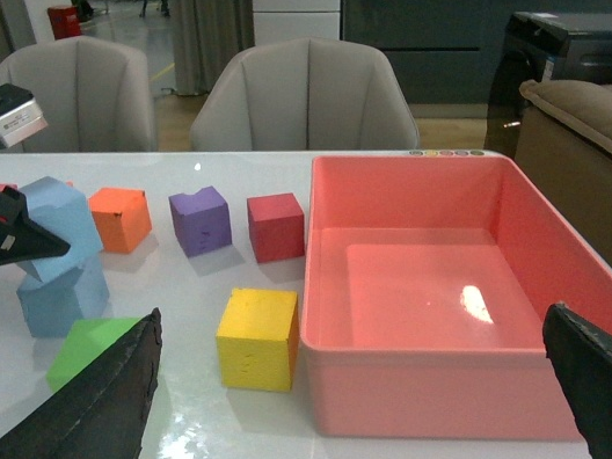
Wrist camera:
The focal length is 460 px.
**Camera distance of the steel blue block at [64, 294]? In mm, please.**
The steel blue block at [64, 294] lies at roughly 430 mm from the camera.

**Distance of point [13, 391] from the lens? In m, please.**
The range from the camera to point [13, 391] is 0.407 m.

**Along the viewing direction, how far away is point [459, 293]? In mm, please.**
Seen from the camera, point [459, 293] lies at a depth of 514 mm.

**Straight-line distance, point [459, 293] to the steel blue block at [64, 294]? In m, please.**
Straight-line distance, point [459, 293] to the steel blue block at [64, 294]: 0.406 m.

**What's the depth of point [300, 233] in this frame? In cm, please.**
From the lens, point [300, 233] is about 55.7 cm away.

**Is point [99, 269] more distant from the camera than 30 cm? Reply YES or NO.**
YES

